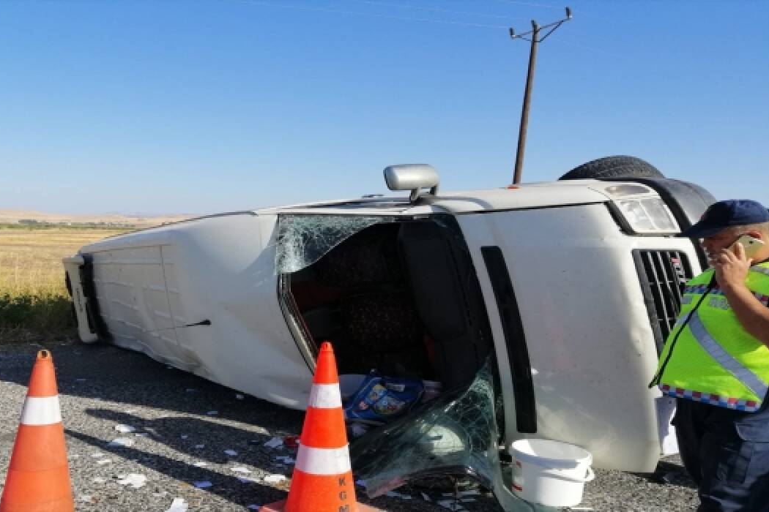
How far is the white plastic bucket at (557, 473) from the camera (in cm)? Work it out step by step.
Edges: (511, 474), (594, 474)
Physical span ≈ 36.8 cm
Apparent span = 594 - 511 = 83 px
Focal length ≈ 650 px
Depth = focal length * physical span / apparent span = 650 * 36.8 / 83 = 288.2 cm
